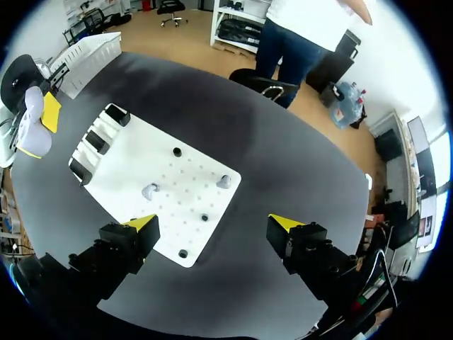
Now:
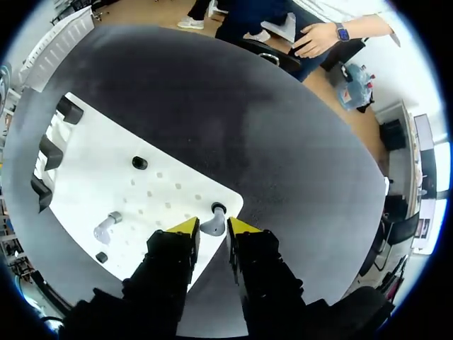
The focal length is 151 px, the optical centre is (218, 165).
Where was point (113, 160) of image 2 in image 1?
[156, 150]
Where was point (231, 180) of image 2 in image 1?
[234, 165]
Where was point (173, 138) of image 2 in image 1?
[198, 140]
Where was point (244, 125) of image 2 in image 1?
[241, 133]
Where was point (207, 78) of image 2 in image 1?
[218, 105]
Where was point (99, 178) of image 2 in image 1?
[143, 162]
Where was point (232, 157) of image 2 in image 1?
[234, 152]
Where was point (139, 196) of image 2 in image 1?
[174, 173]
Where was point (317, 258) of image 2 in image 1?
hidden
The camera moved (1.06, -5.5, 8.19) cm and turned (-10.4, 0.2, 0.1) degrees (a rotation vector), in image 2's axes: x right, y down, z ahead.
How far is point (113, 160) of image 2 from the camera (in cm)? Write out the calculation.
Same point in image 1: (156, 150)
Lens distortion: too large to triangulate
Depth ≈ 12.3 cm
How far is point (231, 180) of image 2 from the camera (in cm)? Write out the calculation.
Same point in image 1: (234, 165)
Lens distortion: small
Without the rotation = (234, 165) rotated by (10.4, -0.2, -0.1) degrees = (234, 137)
Disparity in y = 137 − 180 = -43 px
Pixels from centre = 137 − 165 = -28 px
Depth = (focal length × move down − pixels from centre × move ahead) ÷ disparity = (151 × (-5.5) − (-28) × 8.19) ÷ (-43) = (-830.5 − (-229.32)) ÷ (-43) = -601.18 ÷ (-43) = 14.0 cm
